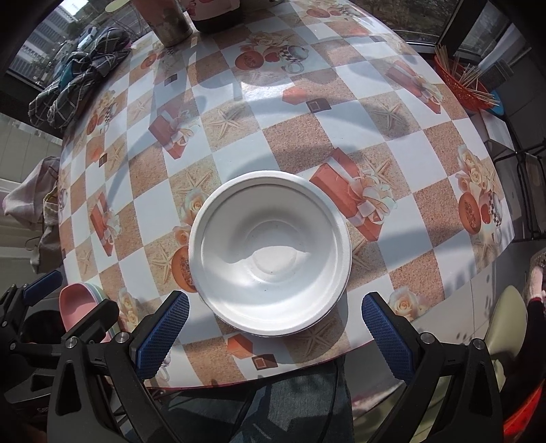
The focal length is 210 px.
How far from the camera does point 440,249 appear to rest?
186 mm

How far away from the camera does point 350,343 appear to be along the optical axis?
0.635ft

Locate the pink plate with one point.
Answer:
(77,306)

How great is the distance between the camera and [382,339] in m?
0.081

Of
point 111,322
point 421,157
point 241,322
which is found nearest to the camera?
point 111,322

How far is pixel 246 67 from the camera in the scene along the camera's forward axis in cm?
23.3

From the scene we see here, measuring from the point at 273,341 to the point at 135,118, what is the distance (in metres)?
0.381

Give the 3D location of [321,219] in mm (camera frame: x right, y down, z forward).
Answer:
(38, -10, 165)

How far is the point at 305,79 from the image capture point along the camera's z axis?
0.220 meters

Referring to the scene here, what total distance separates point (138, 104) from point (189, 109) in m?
0.128

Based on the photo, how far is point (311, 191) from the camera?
0.155 meters

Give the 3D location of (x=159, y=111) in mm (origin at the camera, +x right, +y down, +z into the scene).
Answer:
(-174, -182, 246)

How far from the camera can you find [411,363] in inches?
2.12

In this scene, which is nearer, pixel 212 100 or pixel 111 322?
pixel 111 322

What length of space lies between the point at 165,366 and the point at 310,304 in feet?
0.744

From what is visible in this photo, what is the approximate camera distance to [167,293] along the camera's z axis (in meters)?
0.224

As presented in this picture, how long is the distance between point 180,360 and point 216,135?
29.0 cm

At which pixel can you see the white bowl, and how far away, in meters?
[271, 256], 0.205 meters

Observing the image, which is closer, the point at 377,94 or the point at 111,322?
the point at 111,322
